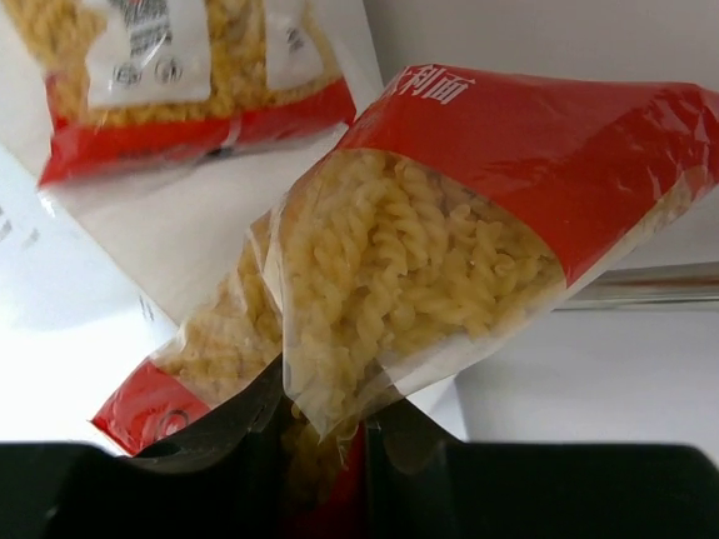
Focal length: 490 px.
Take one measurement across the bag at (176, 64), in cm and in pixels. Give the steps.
Physical size ≈ 13.2 cm
Opposite edges: (48, 88), (327, 37)
Size in pixels = √((327 − 48)² + (88 − 37)²) = 284 px
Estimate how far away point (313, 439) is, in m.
0.093
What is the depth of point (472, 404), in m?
0.471
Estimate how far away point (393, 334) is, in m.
0.098
